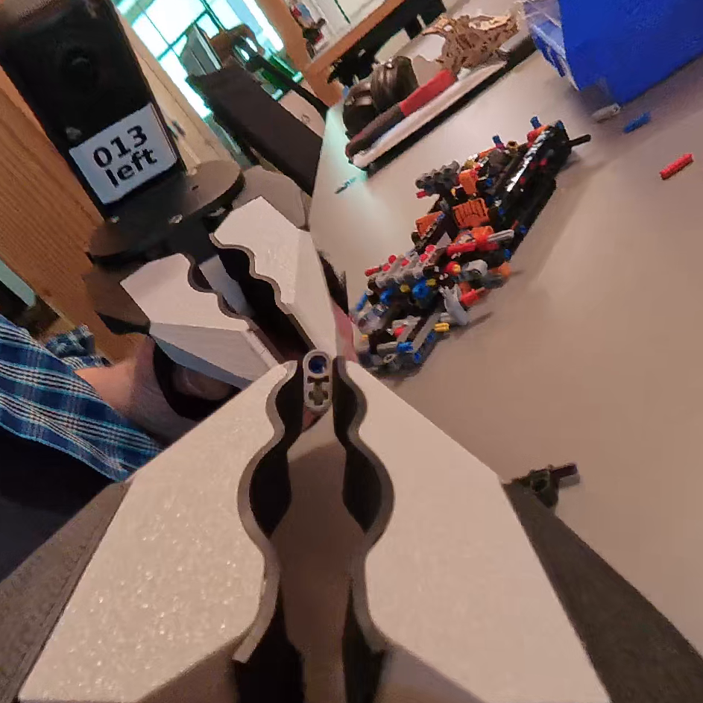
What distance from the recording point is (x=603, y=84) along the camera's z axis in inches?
17.56

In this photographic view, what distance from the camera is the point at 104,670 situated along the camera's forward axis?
2.38 inches

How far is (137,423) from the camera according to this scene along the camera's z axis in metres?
0.335

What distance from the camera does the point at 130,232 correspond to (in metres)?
0.248

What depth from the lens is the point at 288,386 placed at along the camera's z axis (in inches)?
4.75

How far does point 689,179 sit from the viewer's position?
0.328 meters

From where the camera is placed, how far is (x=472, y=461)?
9.9 cm
